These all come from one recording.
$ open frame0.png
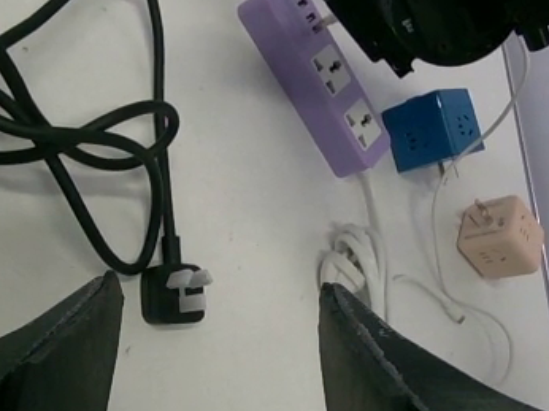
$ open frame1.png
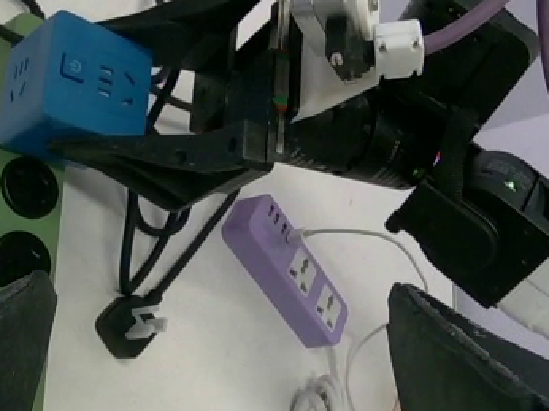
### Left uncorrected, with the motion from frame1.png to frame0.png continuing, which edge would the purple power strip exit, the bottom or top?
top

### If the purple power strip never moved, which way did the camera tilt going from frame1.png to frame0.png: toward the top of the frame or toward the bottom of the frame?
toward the bottom of the frame

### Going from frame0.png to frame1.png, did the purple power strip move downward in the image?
yes

